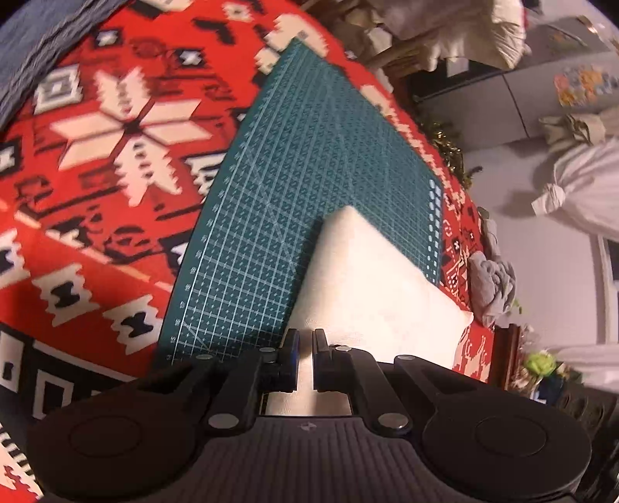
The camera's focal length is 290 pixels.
[request] Which has the lower depth value, the point at (310,265) or the point at (530,240)?
[reply] The point at (310,265).
[request] Which has the lower depth value, the point at (277,380) or the point at (288,129)?
[reply] The point at (277,380).
[request] Which has the lower depth value, the point at (528,145) or the point at (163,304)?
[reply] The point at (163,304).
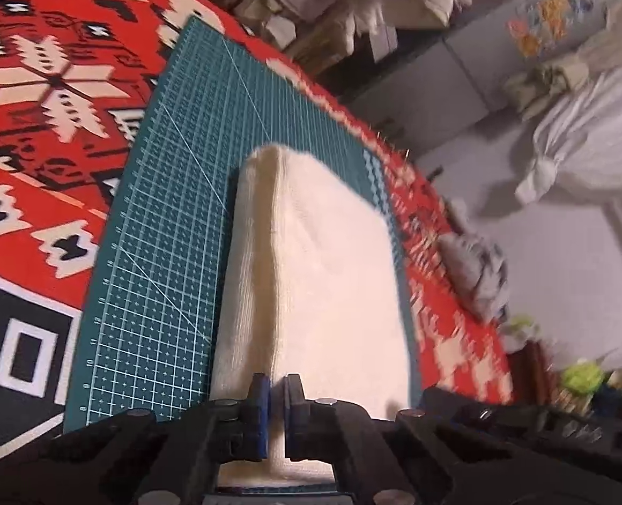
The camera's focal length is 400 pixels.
[request] Which has the lower depth value, the point at (448,305) or the point at (170,222)?
[reply] The point at (170,222).
[request] Which has the lower depth value, the point at (213,367) or the point at (591,100)?
[reply] The point at (213,367).
[request] Which has the lower depth value, the point at (10,135) or the point at (503,266)?
[reply] The point at (10,135).
